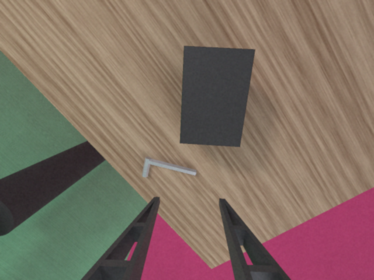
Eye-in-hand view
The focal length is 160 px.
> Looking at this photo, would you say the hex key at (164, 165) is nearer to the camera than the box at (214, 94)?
no
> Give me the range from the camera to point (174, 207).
around 10.4 inches
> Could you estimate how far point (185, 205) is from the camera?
around 10.4 inches
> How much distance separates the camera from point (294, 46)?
around 7.6 inches
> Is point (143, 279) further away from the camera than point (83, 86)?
yes
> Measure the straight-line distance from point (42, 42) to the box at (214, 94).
around 9.3 inches
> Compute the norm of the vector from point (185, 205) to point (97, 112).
around 7.8 inches
